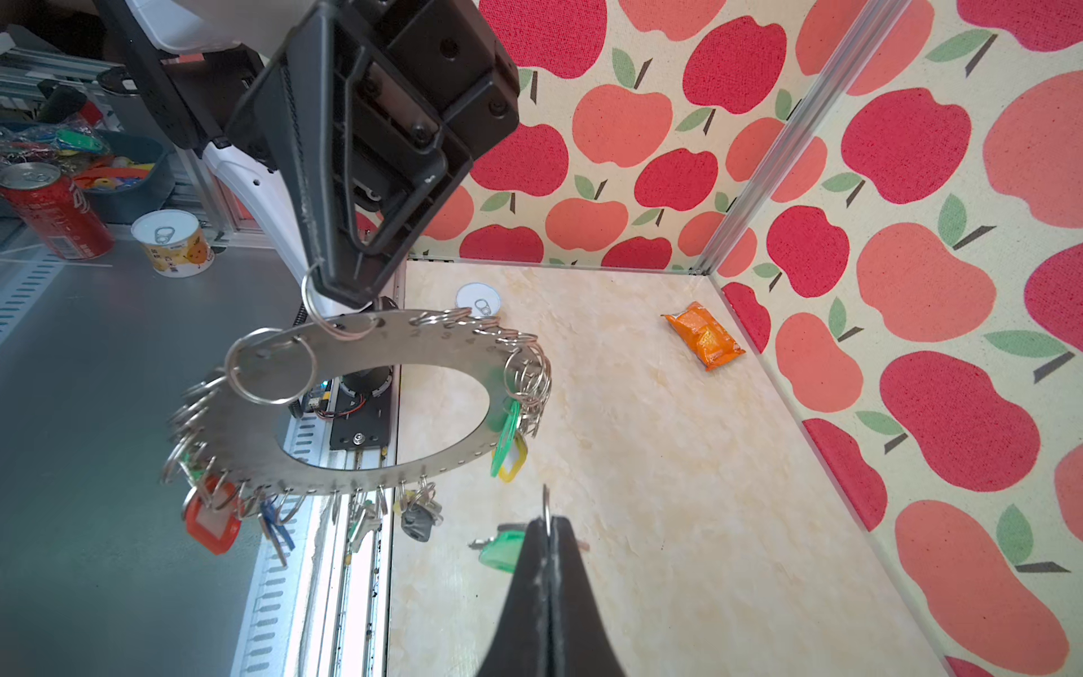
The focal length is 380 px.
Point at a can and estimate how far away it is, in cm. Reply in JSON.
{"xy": [480, 300], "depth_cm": 62.8}
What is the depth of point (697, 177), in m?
0.798
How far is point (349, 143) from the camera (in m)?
0.117
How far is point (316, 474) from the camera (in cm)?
13.2
